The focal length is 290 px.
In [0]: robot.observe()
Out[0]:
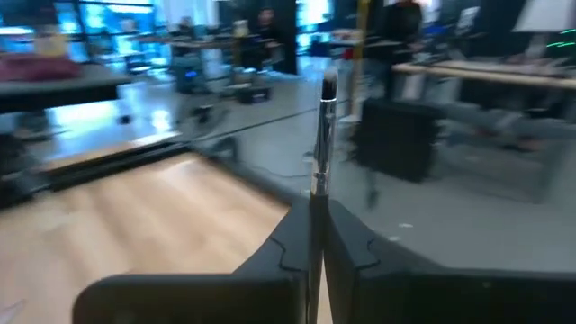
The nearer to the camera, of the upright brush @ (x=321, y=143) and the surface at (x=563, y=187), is the upright brush @ (x=321, y=143).
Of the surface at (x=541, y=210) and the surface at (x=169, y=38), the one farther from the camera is the surface at (x=169, y=38).
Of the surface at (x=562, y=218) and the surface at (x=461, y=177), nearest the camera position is the surface at (x=562, y=218).
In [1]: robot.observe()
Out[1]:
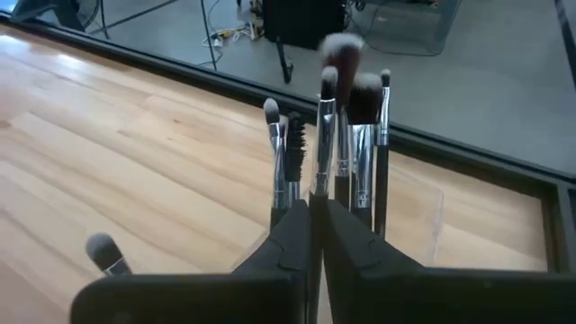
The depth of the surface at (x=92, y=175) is 27 cm.
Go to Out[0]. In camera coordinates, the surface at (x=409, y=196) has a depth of 215 cm.
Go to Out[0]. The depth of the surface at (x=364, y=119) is 243 cm.
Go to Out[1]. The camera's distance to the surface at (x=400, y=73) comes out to 206 cm.
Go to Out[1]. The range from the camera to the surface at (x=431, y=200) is 25 cm.
